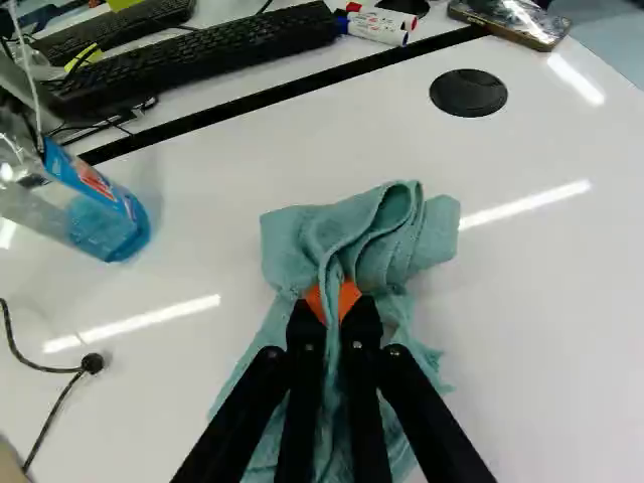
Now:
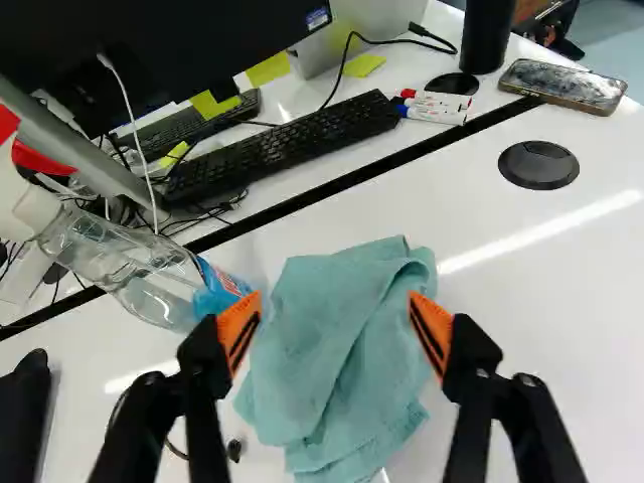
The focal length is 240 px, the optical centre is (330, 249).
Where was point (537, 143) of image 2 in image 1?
[472, 71]
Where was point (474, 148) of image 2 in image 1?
[409, 72]
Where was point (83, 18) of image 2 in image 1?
out of view
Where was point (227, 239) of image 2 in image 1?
[125, 152]
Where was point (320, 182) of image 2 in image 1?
[241, 95]
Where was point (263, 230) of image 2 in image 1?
[168, 144]
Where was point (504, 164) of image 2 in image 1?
[436, 90]
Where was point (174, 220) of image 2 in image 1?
[66, 127]
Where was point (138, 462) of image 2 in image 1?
on the gripper
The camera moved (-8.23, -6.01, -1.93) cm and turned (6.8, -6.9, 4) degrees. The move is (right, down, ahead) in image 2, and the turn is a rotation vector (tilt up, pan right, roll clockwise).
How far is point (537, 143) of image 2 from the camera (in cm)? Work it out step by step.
Same point in image 1: (472, 71)
Lens distortion: small
Corrected for the turn = (472, 71) rotated by (-6.8, 6.9, -4) degrees = (488, 90)
Disparity in y = 90 - 143 = -53 px
Pixels from centre = 90 - 249 = -159 px
Depth = (focal length * move down - pixels from centre * move ahead) / disparity = (240 * (-6.01) - (-159) * (-1.93)) / (-53) = (-1442.4 - 306.87) / (-53) = -1749.27 / (-53) = 33.0 cm
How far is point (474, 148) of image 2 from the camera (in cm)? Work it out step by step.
Same point in image 1: (409, 72)
Lens distortion: small
Corrected for the turn = (409, 72) rotated by (-6.8, 6.9, -4) degrees = (423, 101)
Disparity in x = 423 - 474 = -51 px
Pixels from centre = 423 - 330 = 93 px
Depth = (focal length * move right - pixels from centre * move ahead) / disparity = (240 * (-8.23) - 93 * (-1.93)) / (-51) = (-1975.2 - (-179.49)) / (-51) = -1795.71 / (-51) = 35.2 cm
